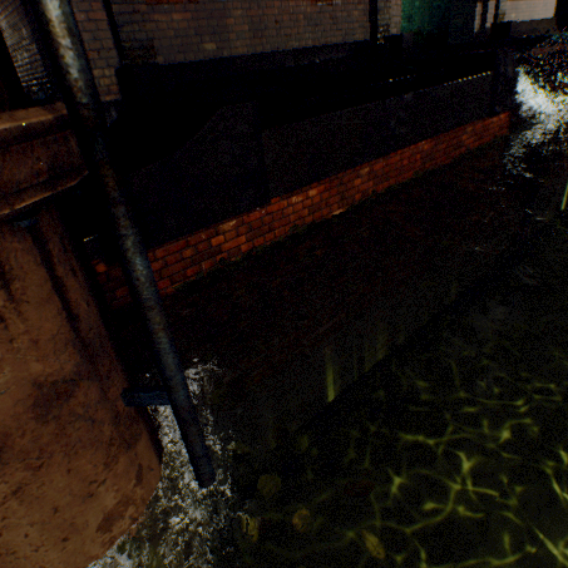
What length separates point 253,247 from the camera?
4416 millimetres

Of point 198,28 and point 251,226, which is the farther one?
point 198,28

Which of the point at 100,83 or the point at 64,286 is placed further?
the point at 100,83

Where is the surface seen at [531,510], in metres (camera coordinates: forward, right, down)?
(5.53, 3.41, 3.15)

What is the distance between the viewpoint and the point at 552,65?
28.9 feet

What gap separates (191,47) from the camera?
5.57m

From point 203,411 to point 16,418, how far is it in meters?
3.48

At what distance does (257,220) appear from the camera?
4.34 metres

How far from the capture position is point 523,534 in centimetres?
529

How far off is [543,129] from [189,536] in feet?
36.3

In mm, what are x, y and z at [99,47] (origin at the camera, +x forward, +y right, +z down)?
(4748, -2173, -2775)

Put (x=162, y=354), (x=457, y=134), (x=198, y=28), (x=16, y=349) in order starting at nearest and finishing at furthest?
(x=16, y=349), (x=162, y=354), (x=198, y=28), (x=457, y=134)

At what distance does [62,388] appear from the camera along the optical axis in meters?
1.41

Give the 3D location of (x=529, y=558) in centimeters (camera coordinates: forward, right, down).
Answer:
(508, 312, 351)

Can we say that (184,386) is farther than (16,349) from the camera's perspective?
Yes

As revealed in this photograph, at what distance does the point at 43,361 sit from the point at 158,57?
5.20 m

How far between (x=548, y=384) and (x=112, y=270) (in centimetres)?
763

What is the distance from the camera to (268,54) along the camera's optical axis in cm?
633

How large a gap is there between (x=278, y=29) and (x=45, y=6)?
6.38m

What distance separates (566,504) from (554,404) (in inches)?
71.0

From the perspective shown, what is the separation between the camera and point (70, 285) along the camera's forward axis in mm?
1423

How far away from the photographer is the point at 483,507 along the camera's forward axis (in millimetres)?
5535

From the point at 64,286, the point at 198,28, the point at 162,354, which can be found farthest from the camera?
the point at 198,28
